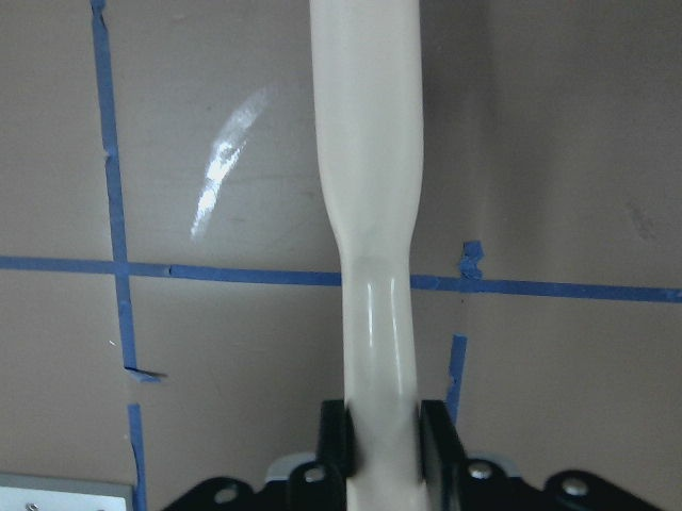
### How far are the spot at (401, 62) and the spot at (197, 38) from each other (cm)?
19.2

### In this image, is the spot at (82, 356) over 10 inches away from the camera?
Yes.

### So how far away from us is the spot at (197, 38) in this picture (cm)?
30.1

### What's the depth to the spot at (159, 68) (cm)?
30.8

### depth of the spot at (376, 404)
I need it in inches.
5.9

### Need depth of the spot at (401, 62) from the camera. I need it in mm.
159

